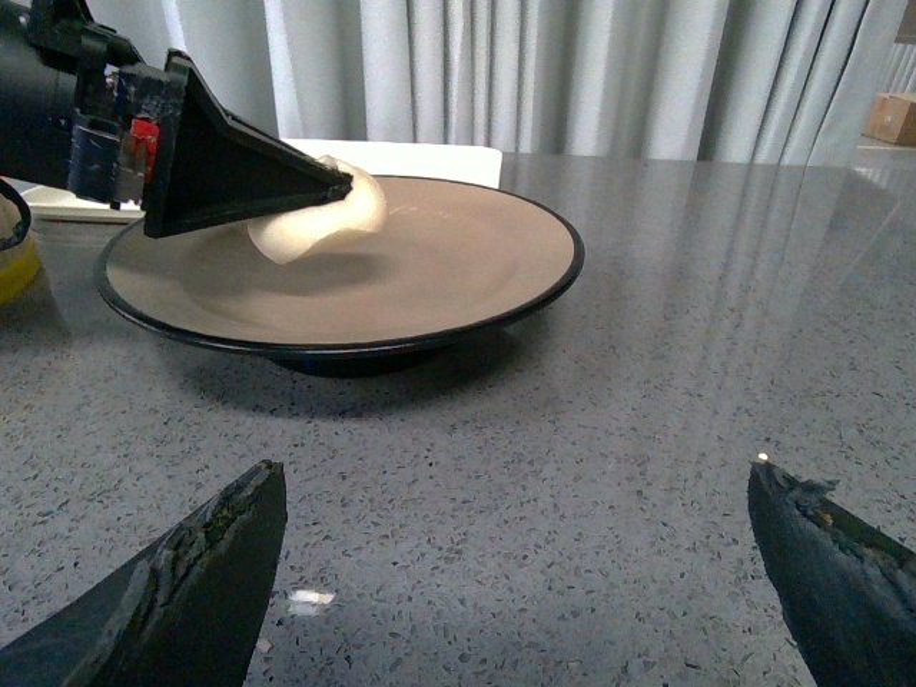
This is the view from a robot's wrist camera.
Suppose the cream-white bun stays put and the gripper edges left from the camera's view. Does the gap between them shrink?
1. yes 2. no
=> 1
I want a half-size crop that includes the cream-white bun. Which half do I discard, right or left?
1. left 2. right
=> 2
